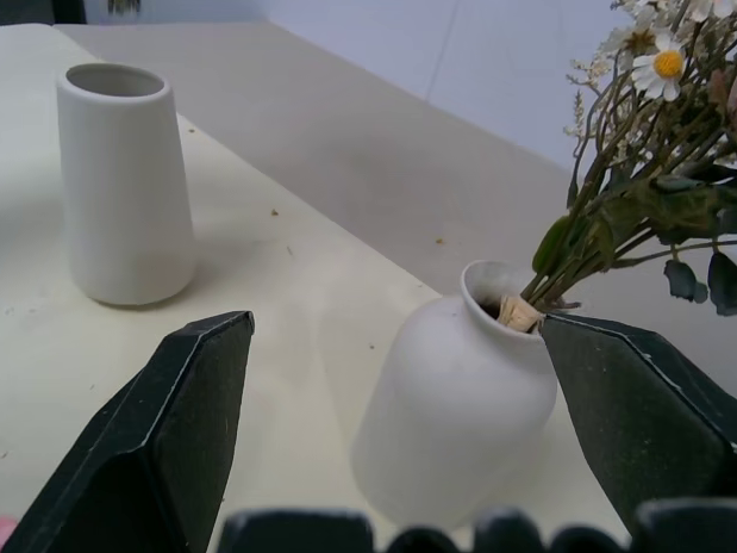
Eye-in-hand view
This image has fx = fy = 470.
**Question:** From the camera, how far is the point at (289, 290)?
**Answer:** 36.5 centimetres

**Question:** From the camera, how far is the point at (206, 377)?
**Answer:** 7.3 centimetres

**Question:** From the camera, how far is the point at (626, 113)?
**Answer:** 17.3 centimetres

